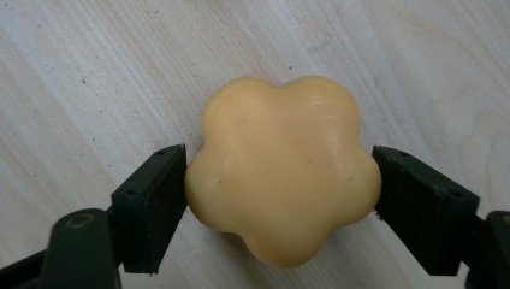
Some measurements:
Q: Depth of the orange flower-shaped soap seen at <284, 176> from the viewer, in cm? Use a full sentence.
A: From the viewpoint of this photo, the orange flower-shaped soap seen at <284, 176> is 6.9 cm away.
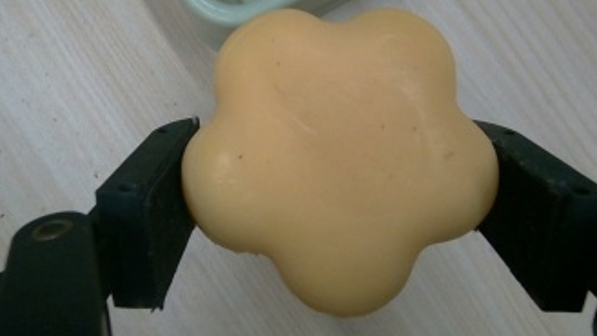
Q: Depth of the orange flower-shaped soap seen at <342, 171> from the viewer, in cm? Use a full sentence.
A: From the viewpoint of this photo, the orange flower-shaped soap seen at <342, 171> is 6.9 cm away.
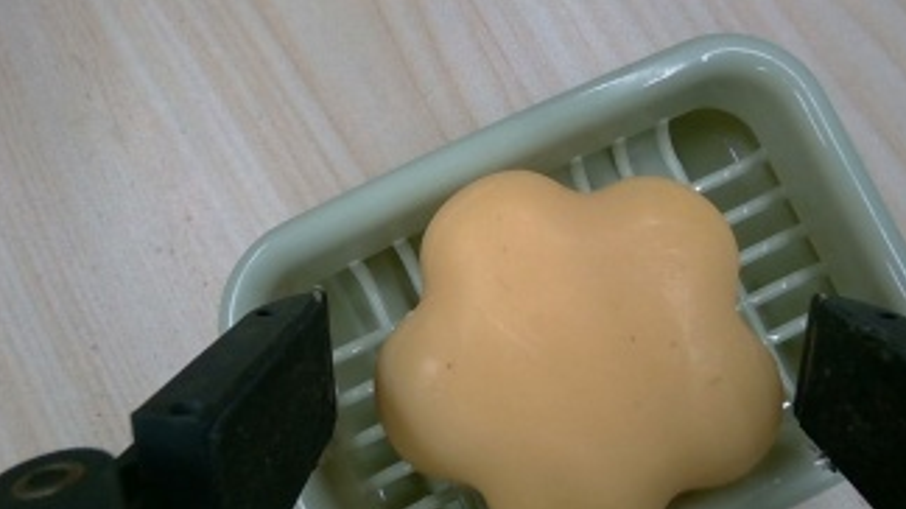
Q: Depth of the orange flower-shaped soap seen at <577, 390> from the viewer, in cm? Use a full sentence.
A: From the viewpoint of this photo, the orange flower-shaped soap seen at <577, 390> is 8.6 cm away.
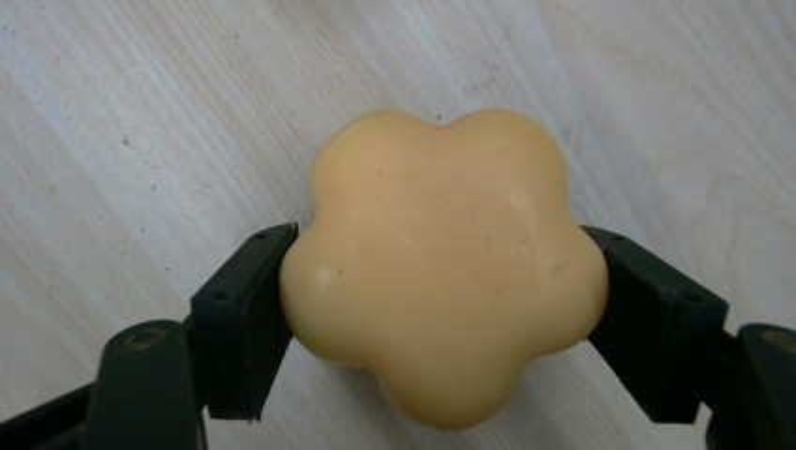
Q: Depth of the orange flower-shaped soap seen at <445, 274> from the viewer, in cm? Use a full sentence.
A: From the viewpoint of this photo, the orange flower-shaped soap seen at <445, 274> is 6.9 cm away.
